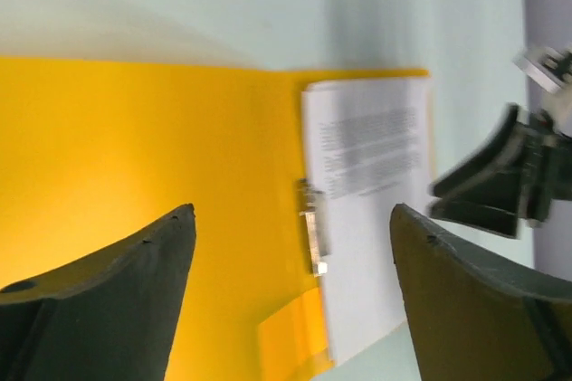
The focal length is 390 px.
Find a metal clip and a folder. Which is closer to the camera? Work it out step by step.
Metal clip: pixel (313, 195), depth ≈ 39.0 cm
Folder: pixel (94, 141), depth ≈ 26.5 cm
Comparison: 26.5 < 39.0
Closer: folder
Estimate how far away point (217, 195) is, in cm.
32.1
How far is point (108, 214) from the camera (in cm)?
27.4
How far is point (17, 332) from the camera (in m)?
0.055
